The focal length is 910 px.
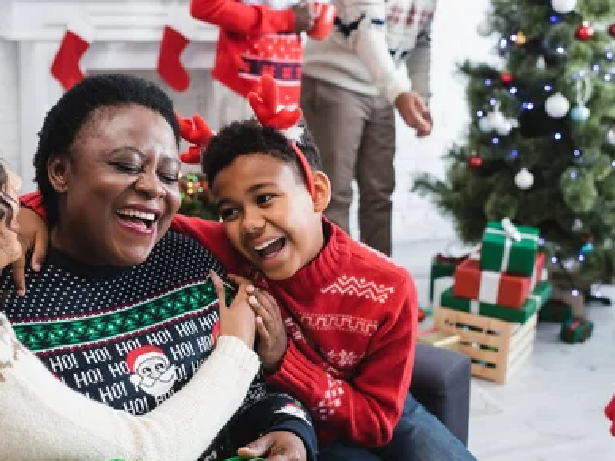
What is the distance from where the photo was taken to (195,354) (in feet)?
4.36

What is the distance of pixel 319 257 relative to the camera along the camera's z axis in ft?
5.20

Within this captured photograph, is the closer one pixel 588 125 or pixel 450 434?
pixel 450 434

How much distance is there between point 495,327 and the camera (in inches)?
123

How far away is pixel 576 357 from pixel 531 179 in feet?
2.22

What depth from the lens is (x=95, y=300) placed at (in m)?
1.30

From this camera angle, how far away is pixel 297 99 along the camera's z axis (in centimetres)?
323

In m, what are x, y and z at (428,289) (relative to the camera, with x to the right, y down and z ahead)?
(0.52, 0.25, 3.98)

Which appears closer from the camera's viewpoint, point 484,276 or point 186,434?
point 186,434

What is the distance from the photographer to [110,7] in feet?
12.5

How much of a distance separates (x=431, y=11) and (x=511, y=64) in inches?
14.6

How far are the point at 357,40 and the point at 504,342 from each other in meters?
1.17

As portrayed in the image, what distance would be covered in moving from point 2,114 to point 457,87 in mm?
2356

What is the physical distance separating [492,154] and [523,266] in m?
0.59

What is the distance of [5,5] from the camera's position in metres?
3.70

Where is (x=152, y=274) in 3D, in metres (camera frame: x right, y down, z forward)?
(-0.24, 0.07, 1.39)

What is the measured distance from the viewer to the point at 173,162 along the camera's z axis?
1.35 meters

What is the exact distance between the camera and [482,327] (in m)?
3.15

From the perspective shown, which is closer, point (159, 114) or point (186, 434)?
point (186, 434)

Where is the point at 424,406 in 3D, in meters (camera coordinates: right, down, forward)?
(0.23, 0.35, 1.82)

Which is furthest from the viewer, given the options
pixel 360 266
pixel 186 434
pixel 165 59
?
pixel 165 59

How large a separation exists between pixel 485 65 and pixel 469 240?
0.71m

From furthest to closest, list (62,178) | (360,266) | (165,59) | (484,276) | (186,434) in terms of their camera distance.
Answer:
(165,59), (484,276), (360,266), (62,178), (186,434)
